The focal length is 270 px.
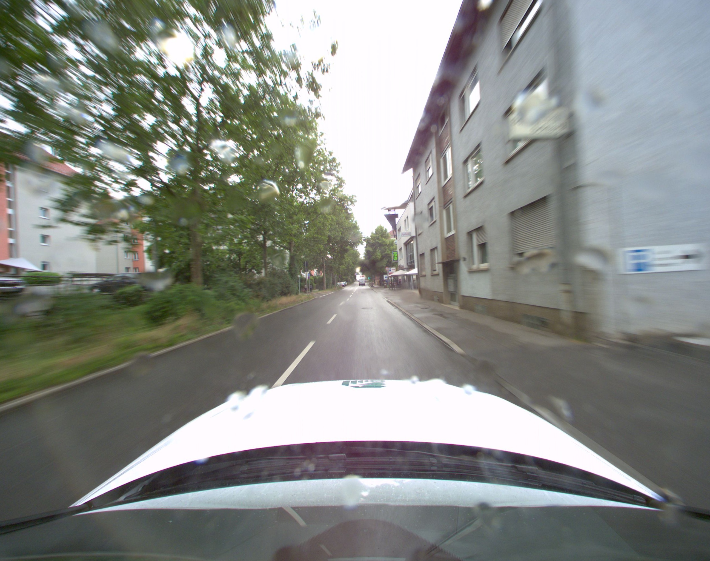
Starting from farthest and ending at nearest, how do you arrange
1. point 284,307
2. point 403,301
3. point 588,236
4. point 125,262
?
point 125,262
point 403,301
point 284,307
point 588,236

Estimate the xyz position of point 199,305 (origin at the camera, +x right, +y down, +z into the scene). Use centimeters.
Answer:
(-527, 86, 869)

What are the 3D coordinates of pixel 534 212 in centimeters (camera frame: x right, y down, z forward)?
(451, -169, 687)

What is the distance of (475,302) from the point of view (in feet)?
34.7

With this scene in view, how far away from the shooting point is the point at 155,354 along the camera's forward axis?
587 cm

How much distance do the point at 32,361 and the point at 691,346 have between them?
10835 millimetres

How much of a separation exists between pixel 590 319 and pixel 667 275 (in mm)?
1813

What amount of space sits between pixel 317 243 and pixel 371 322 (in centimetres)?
2514

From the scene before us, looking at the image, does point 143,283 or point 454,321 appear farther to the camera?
point 143,283

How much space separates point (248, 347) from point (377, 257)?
54113 millimetres

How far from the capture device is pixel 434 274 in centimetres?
1637

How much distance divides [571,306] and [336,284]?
51.4 metres

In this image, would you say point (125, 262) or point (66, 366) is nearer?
point (66, 366)

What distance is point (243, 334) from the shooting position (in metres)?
8.23

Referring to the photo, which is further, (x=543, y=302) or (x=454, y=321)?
(x=454, y=321)

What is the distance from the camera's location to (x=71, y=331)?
6028 mm

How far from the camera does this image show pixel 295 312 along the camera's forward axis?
14.0 m

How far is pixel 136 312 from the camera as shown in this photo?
24.9ft

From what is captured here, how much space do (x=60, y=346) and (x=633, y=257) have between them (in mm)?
12025

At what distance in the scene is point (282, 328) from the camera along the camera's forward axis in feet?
29.9

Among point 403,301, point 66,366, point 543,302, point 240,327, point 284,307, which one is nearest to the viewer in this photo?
point 66,366

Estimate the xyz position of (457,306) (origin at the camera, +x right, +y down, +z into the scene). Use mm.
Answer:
(4616, 1281, 12536)

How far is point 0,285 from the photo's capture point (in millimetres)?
10049
